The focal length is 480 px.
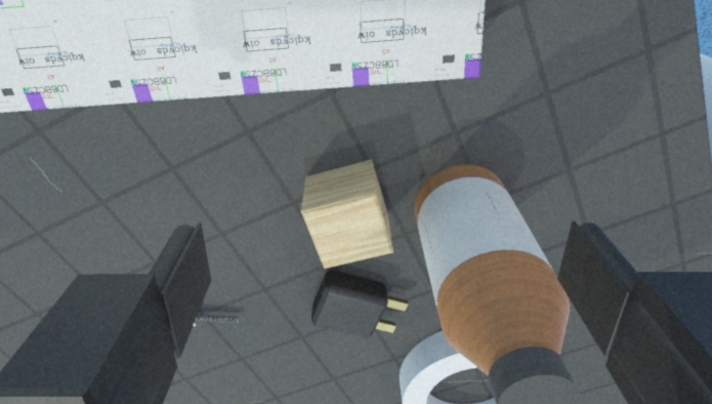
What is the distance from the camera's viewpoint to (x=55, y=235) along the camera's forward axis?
0.30 m

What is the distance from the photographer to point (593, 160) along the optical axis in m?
0.28

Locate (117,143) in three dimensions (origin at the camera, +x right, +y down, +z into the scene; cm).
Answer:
(-13.8, -3.4, 27.0)

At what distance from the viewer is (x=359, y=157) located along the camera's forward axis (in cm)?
27.9

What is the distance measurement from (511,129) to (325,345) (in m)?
0.21

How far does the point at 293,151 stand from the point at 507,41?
13.0cm

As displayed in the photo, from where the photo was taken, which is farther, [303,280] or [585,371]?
[585,371]

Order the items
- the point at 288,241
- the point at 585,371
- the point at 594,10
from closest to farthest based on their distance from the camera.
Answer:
1. the point at 594,10
2. the point at 288,241
3. the point at 585,371

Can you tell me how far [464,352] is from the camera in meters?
0.21

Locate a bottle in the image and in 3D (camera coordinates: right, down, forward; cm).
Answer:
[496,291], at (5.8, 3.7, 19.9)

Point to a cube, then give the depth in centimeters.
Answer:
[346,214], 25.1 centimeters

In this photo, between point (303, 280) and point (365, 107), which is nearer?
point (365, 107)

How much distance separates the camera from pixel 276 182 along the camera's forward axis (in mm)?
286

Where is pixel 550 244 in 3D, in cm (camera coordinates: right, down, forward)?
(12.8, 2.8, 31.6)

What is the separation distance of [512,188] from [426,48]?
0.12 meters

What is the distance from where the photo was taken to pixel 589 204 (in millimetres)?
300

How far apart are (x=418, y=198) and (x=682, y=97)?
154mm

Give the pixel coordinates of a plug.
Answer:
(353, 305)

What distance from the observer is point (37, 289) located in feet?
1.07

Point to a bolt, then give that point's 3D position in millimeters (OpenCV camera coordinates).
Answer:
[216,318], at (-99, 82, 335)

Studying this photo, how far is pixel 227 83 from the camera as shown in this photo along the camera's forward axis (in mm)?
219
